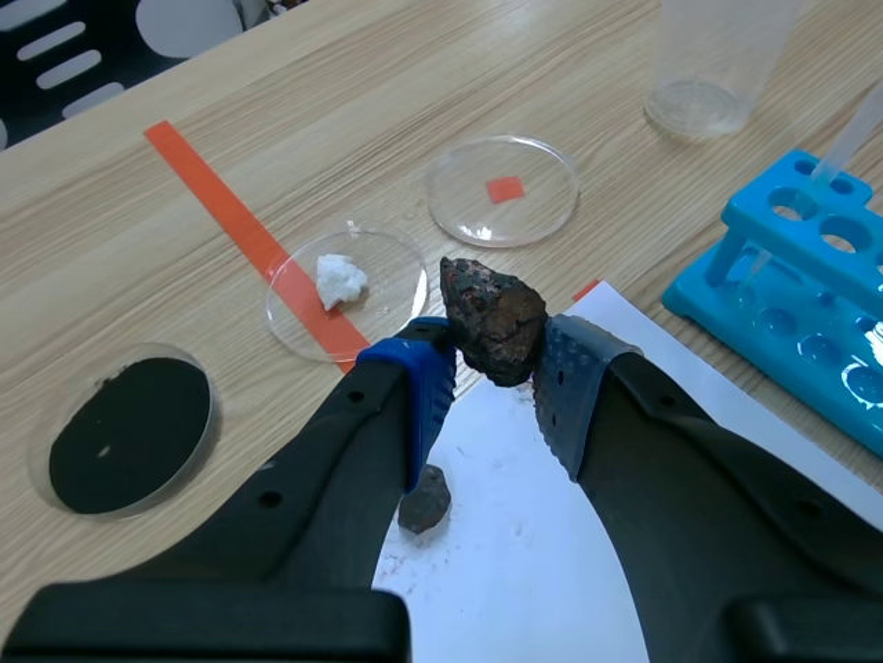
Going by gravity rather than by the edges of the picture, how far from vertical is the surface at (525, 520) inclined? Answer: about 90°
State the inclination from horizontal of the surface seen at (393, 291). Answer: about 0°
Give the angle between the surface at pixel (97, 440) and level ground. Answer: about 2°
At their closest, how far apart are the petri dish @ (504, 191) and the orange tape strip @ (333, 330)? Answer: about 0.08 m
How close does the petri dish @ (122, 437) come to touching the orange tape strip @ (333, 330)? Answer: about 0.05 m
